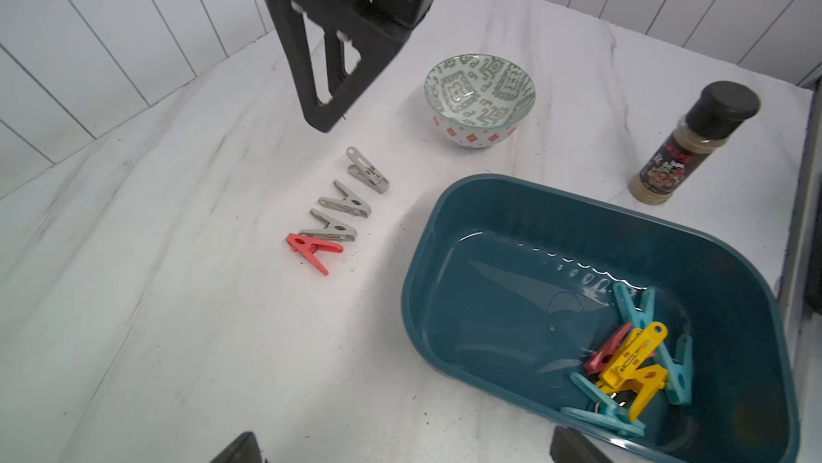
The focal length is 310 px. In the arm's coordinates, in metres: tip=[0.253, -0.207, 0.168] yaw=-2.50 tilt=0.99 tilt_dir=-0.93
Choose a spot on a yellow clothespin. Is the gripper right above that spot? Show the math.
Yellow clothespin: pixel (641, 344)
Where the gripper would land: (400, 450)
Offset right in the picture: about 0.181 m
Offset up in the picture: about 0.065 m
Picture right, in the arm's axes = (cos(yaw), sin(yaw)) = (cos(-2.50), sin(-2.50)) = (-0.801, -0.598)
Picture up, in the arm's axes = (-sin(yaw), cos(yaw)) = (0.598, -0.801)
Move = offset right * picture right + offset up * picture up = 0.181 * (-0.801, -0.598) + 0.065 * (0.598, -0.801) = (-0.106, -0.160) m
New position = tip + move = (0.253, -0.207) + (-0.106, -0.160) = (0.147, -0.367) m
Length of the move = sqrt((-0.106)^2 + (-0.160)^2) = 0.192 m
Lined up (within 0.02 m)? 0.192 >= 0.02, so no
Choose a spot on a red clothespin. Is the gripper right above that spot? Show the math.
Red clothespin: pixel (600, 355)
Where the gripper would land: (400, 450)
Offset right in the picture: about 0.158 m
Offset up in the picture: about 0.062 m
Picture right, in the arm's axes = (cos(yaw), sin(yaw)) = (cos(-2.50), sin(-2.50)) = (-0.801, -0.598)
Picture up, in the arm's axes = (-sin(yaw), cos(yaw)) = (0.598, -0.801)
Move = offset right * picture right + offset up * picture up = 0.158 * (-0.801, -0.598) + 0.062 * (0.598, -0.801) = (-0.089, -0.144) m
New position = tip + move = (0.253, -0.207) + (-0.089, -0.144) = (0.164, -0.351) m
Length of the move = sqrt((-0.089)^2 + (-0.144)^2) = 0.169 m
Lined up (within 0.02 m)? 0.169 >= 0.02, so no
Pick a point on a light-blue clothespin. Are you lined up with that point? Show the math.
Light-blue clothespin: pixel (678, 387)
Where the gripper would land: (400, 450)
Offset right in the picture: about 0.209 m
Offset up in the picture: about 0.039 m
Picture right, in the arm's axes = (cos(yaw), sin(yaw)) = (cos(-2.50), sin(-2.50)) = (-0.801, -0.598)
Picture up, in the arm's axes = (-sin(yaw), cos(yaw)) = (0.598, -0.801)
Move = offset right * picture right + offset up * picture up = 0.209 * (-0.801, -0.598) + 0.039 * (0.598, -0.801) = (-0.144, -0.156) m
New position = tip + move = (0.253, -0.207) + (-0.144, -0.156) = (0.109, -0.363) m
Length of the move = sqrt((-0.144)^2 + (-0.156)^2) = 0.212 m
Lined up (within 0.02 m)? 0.212 >= 0.02, so no
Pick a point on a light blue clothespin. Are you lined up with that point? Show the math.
Light blue clothespin: pixel (610, 418)
Where the gripper would land: (400, 450)
Offset right in the picture: about 0.152 m
Offset up in the picture: about 0.019 m
Picture right, in the arm's axes = (cos(yaw), sin(yaw)) = (cos(-2.50), sin(-2.50)) = (-0.801, -0.598)
Picture up, in the arm's axes = (-sin(yaw), cos(yaw)) = (0.598, -0.801)
Move = offset right * picture right + offset up * picture up = 0.152 * (-0.801, -0.598) + 0.019 * (0.598, -0.801) = (-0.110, -0.106) m
New position = tip + move = (0.253, -0.207) + (-0.110, -0.106) = (0.143, -0.313) m
Length of the move = sqrt((-0.110)^2 + (-0.106)^2) = 0.153 m
Lined up (within 0.02 m)? 0.153 >= 0.02, so no
